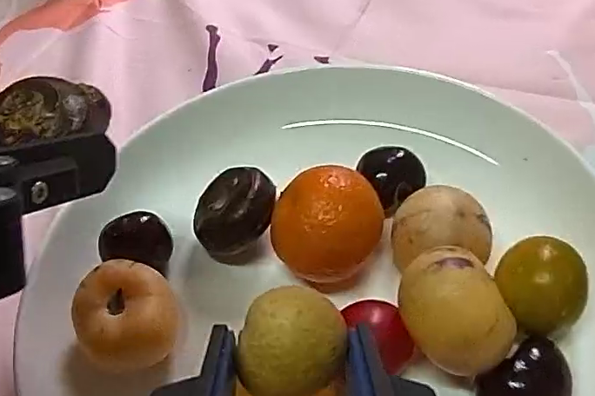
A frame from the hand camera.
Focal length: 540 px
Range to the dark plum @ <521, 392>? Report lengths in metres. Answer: 0.162 meters
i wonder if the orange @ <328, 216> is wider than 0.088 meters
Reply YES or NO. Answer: NO
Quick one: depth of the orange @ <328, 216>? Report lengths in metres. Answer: 0.199 meters
